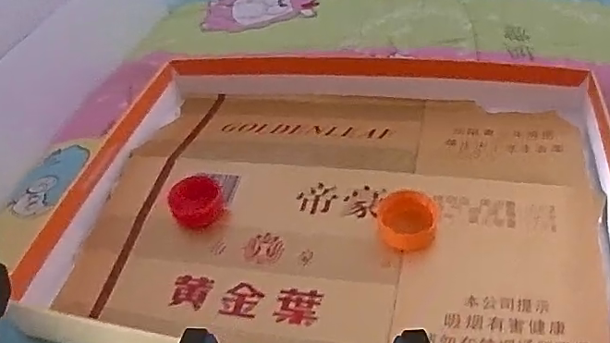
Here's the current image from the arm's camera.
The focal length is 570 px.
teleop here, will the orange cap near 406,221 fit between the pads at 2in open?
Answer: Yep.
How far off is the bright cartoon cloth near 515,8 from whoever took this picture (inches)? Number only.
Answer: 19.2
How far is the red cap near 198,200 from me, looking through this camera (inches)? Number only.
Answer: 12.6
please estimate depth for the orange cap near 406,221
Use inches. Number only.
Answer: 11.5
